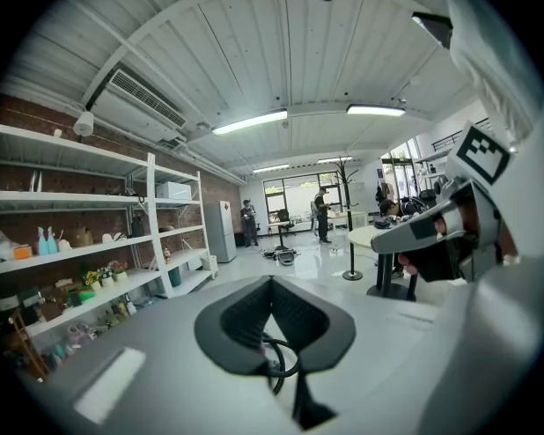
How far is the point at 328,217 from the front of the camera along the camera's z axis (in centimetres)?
301.9

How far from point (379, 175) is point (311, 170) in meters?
3.01

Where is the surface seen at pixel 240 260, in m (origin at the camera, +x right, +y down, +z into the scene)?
(-0.690, 0.947, 2.837)

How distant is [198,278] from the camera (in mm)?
1706

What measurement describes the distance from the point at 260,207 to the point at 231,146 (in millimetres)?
2570

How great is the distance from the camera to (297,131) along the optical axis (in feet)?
8.15

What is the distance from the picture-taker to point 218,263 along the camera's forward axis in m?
2.72

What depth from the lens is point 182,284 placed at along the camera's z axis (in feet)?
4.93

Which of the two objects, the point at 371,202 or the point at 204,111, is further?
the point at 371,202

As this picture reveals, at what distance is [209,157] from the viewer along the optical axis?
300.9 cm

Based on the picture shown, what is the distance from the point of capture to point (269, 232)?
198.01 inches

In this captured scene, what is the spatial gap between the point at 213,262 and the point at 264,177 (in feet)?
11.99

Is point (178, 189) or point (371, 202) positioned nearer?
point (178, 189)

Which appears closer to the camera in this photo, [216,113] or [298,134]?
[216,113]

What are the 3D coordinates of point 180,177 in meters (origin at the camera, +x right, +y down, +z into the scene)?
(-1.302, -0.570, 1.648)

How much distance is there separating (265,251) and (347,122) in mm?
3484

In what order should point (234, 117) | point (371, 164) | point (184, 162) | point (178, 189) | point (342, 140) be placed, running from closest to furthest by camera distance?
point (178, 189) → point (234, 117) → point (184, 162) → point (342, 140) → point (371, 164)

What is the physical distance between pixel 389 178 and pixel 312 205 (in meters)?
4.55

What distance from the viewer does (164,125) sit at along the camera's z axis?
1.24 m

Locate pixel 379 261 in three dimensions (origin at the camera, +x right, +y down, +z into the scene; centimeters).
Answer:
(112.1, 46.8, 113.1)

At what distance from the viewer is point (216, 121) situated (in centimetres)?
179.9

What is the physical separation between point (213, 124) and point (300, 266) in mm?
2791

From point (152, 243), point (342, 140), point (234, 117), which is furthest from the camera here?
point (342, 140)
